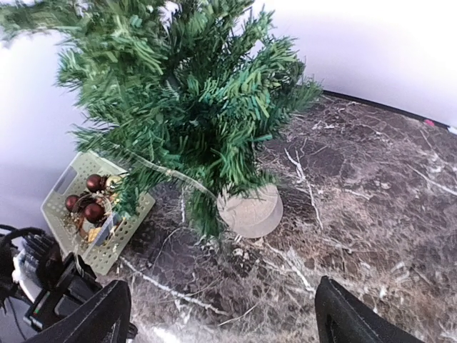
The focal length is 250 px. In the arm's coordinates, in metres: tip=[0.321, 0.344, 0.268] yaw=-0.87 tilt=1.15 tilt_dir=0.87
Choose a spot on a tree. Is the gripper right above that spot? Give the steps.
Tree: pixel (202, 96)
Going straight down, the gripper lands at: (290, 320)
Error right in the picture ~ -0.015 m
Error up in the picture ~ 0.140 m
Picture right, in the arm's axes = (cos(yaw), sin(yaw)) = (cos(-0.87), sin(-0.87)) = (0.645, -0.764)
Picture up, in the arm's axes = (-sin(yaw), cos(yaw)) = (0.764, 0.645)
Move = error right * picture right + error up * picture up = -0.015 * (0.645, -0.764) + 0.140 * (0.764, 0.645) = (0.097, 0.102) m
Goal = tip + move = (0.321, 0.344) + (0.097, 0.102) = (0.418, 0.446) m
Distance to move = sqrt(0.097**2 + 0.102**2) = 0.141 m
Lined up (within 0.02 m)? 0.141 >= 0.02, so no
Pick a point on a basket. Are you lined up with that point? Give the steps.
Basket: pixel (101, 256)
Going straight down, the gripper lands at: (290, 320)
Error right in the picture ~ -0.325 m
Error up in the picture ~ 0.108 m
Picture right, in the arm's axes = (cos(yaw), sin(yaw)) = (cos(-0.87), sin(-0.87)) = (0.645, -0.764)
Picture up, in the arm's axes = (-sin(yaw), cos(yaw)) = (0.764, 0.645)
Move = error right * picture right + error up * picture up = -0.325 * (0.645, -0.764) + 0.108 * (0.764, 0.645) = (-0.127, 0.318) m
Goal = tip + move = (0.321, 0.344) + (-0.127, 0.318) = (0.194, 0.662) m
Distance to move = sqrt((-0.127)**2 + 0.318**2) = 0.342 m
Lined up (within 0.02 m)? 0.342 >= 0.02, so no
